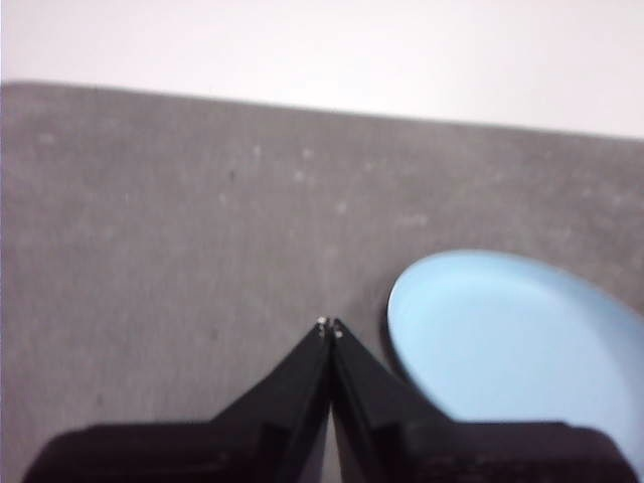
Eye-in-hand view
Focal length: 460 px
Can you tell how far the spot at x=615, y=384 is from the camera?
around 0.317 m

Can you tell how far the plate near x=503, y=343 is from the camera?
around 0.338 m

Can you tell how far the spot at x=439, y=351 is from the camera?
around 0.322 m

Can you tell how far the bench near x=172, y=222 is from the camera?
around 0.417 m

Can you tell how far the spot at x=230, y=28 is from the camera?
around 0.683 m

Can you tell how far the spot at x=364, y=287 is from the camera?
around 0.380 m

